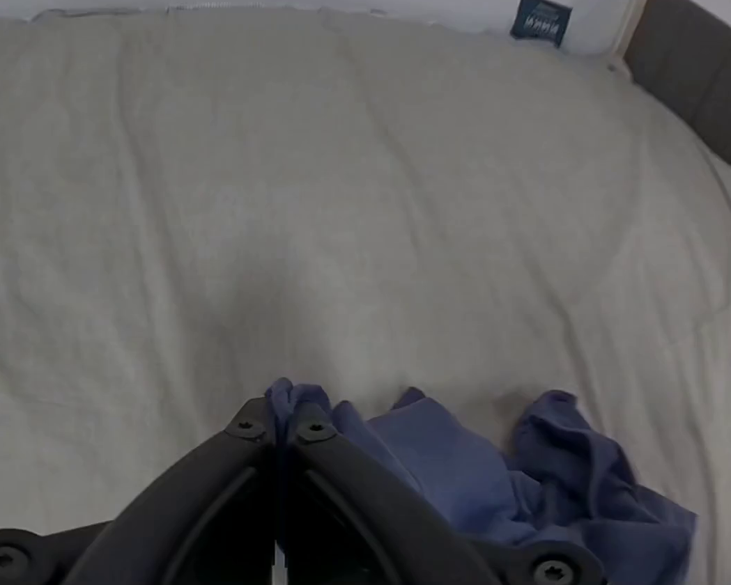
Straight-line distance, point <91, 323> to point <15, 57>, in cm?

Best guess: 57.6 centimeters.

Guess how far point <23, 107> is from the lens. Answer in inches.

It's about 12.9 inches away.

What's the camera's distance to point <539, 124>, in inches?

About 20.9 inches.

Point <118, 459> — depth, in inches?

Somewhere near 7.8 inches.

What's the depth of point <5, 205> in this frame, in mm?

That's 255 millimeters.

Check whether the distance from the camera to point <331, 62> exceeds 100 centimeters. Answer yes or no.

No.

